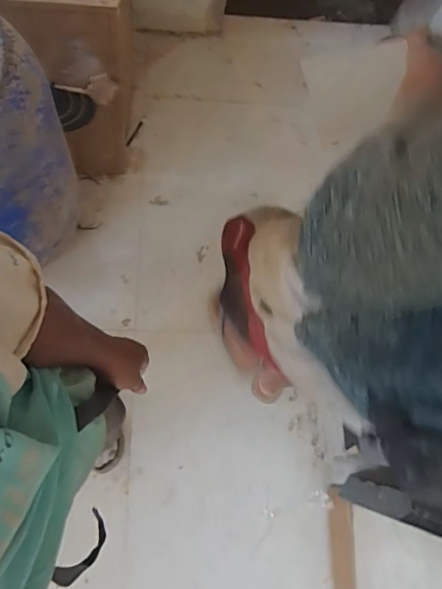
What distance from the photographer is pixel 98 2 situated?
878 millimetres

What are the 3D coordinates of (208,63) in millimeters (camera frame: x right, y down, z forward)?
(-47, -874, 1578)

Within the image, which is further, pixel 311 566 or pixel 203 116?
pixel 203 116

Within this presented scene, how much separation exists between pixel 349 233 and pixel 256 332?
52.0 centimetres

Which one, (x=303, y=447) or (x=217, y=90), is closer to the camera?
(x=303, y=447)

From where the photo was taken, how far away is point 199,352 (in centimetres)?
138.4

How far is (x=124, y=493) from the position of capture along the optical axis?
131.4 centimetres

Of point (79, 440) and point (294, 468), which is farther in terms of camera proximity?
point (294, 468)

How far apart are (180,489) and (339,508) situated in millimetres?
416

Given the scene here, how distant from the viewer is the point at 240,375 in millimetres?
1376

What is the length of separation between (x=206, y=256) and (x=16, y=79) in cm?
84.3

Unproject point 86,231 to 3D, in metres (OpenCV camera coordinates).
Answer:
(-0.414, -0.204, 1.350)

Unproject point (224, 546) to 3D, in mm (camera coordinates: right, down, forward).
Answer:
(-5, 613, 1342)

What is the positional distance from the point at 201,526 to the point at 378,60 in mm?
1483

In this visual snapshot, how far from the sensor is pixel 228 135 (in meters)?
1.628

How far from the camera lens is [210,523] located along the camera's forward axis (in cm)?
134.8

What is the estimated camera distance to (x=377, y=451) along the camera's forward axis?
1395 mm

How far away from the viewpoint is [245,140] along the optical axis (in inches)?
63.84

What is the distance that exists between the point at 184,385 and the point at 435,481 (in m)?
0.945

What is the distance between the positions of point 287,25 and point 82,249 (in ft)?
3.730

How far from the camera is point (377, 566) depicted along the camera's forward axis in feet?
4.164

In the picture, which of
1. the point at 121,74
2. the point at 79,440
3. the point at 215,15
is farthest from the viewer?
the point at 215,15

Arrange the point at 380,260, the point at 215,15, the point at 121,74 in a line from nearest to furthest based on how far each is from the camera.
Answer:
1. the point at 380,260
2. the point at 121,74
3. the point at 215,15
